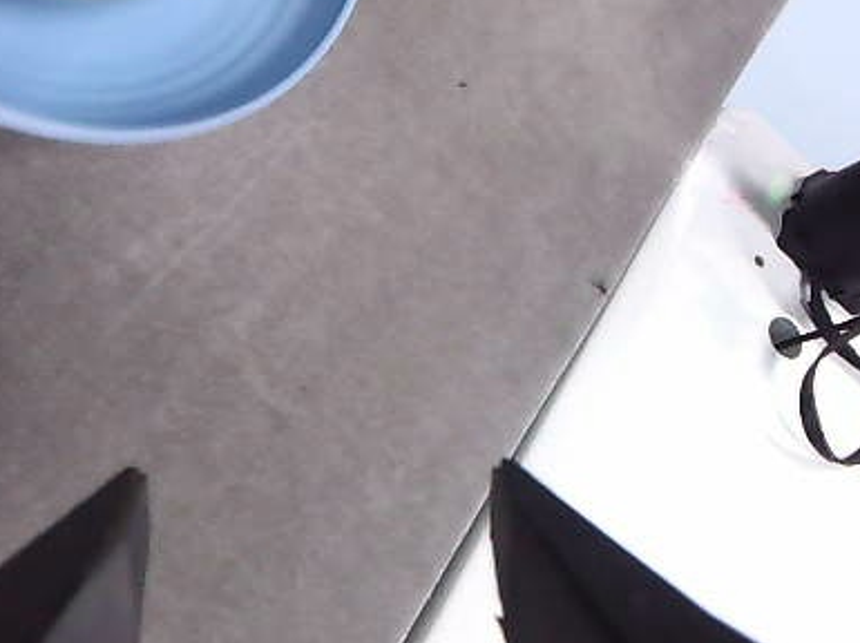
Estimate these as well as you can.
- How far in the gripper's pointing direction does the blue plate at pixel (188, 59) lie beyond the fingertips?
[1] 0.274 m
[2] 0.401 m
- 1
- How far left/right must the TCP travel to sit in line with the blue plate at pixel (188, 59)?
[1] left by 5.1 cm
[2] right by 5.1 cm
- 1
